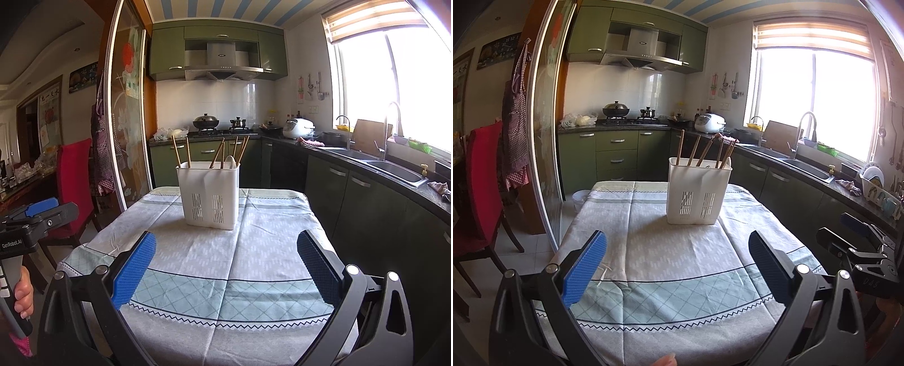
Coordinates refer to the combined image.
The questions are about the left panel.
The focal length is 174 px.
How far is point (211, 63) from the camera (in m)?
1.740
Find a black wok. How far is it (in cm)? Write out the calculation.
Position in the image: (205, 123)
Edge pixels: (193, 124), (219, 121)
Apparent size = √((219 − 193)² + (124 − 121)²) = 26 px
Real size ≈ 30.8 cm
Depth = focal length × real size ÷ apparent size = 174 × 30.8 ÷ 26 = 206.1 cm
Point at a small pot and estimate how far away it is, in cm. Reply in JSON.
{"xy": [238, 123], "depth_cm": 208.4}
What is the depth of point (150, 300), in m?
0.228
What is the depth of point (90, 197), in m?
1.098
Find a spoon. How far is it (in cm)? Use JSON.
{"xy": [229, 162], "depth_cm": 40.6}
